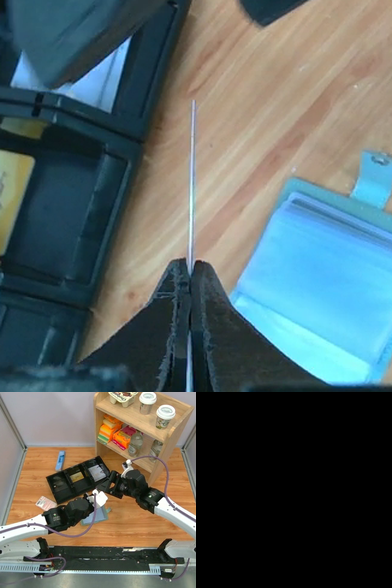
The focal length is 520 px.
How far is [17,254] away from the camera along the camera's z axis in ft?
1.381

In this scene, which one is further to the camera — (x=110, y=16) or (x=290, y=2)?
(x=290, y=2)

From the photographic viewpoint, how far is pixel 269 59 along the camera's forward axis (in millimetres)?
380

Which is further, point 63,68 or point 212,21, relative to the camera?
point 212,21

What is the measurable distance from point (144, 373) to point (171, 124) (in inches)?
13.24

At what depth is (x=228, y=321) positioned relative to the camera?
0.099 metres

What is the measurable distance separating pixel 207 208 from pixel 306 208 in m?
0.072

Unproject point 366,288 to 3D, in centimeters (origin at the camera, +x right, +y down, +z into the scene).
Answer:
(9.9, 5.4, 30.1)

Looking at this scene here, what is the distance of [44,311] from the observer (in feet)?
1.102

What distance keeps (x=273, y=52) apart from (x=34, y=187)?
0.220m

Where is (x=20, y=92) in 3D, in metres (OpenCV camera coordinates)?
(-0.121, -0.071, 0.358)

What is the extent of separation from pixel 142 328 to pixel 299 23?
1.088 feet

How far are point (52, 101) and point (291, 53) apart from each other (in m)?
0.170

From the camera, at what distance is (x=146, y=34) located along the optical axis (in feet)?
1.241

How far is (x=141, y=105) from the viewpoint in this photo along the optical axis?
1.224ft

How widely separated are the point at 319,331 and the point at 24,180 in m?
0.269

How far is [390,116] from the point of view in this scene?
33.5 centimetres

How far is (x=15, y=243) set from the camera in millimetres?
425

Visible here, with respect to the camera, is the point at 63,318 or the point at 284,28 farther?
the point at 284,28

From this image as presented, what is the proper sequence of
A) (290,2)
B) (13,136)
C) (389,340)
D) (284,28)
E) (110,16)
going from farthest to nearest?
(13,136) → (284,28) → (389,340) → (290,2) → (110,16)

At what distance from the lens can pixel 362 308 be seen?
11.75 inches

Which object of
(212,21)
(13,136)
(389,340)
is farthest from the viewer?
(13,136)

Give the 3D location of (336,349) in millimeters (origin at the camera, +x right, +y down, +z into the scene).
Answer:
(81, 89, 299)
